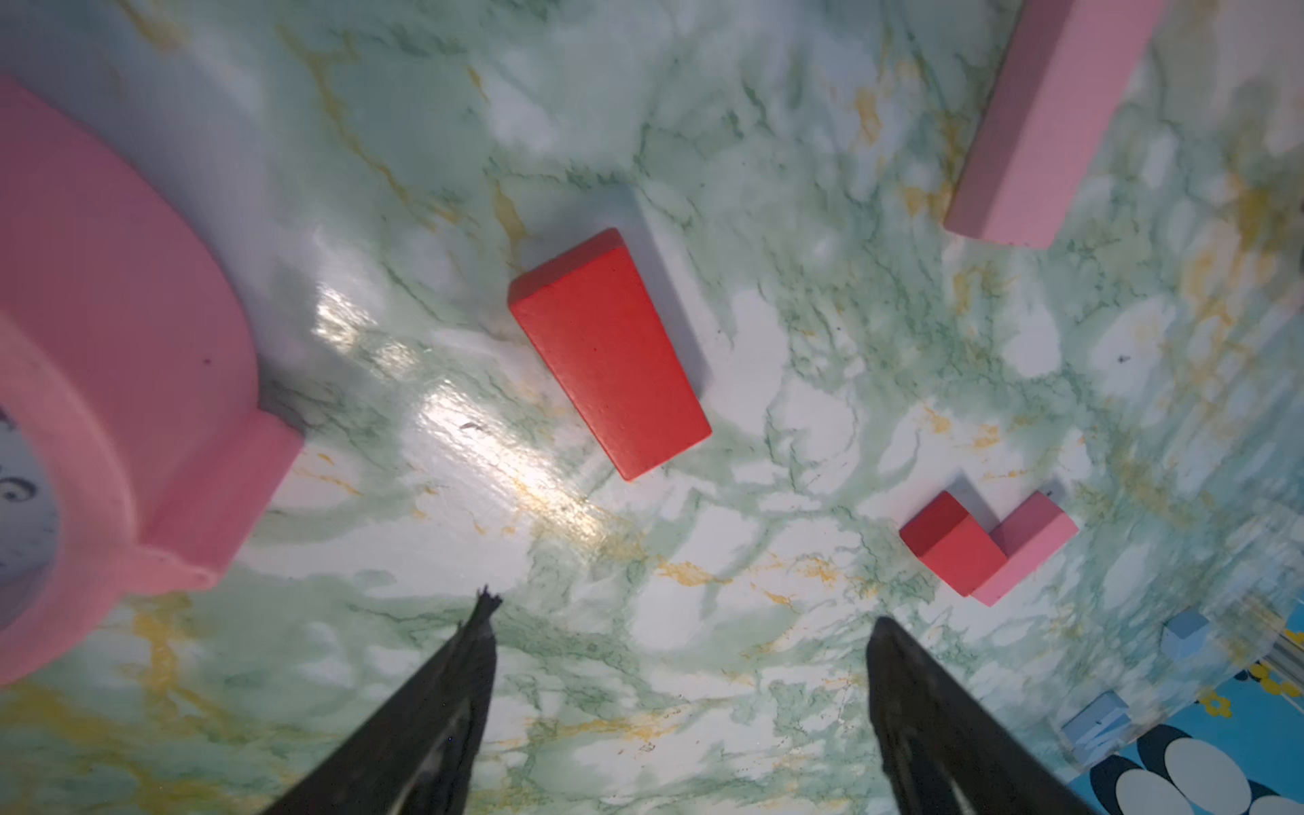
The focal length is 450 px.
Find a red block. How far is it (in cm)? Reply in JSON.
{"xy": [581, 307], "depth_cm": 10.6}
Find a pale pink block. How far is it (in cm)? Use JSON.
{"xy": [1080, 41], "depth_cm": 11.2}
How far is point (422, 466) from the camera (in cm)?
12.9
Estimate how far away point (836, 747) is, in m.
0.332
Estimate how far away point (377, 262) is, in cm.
10.3
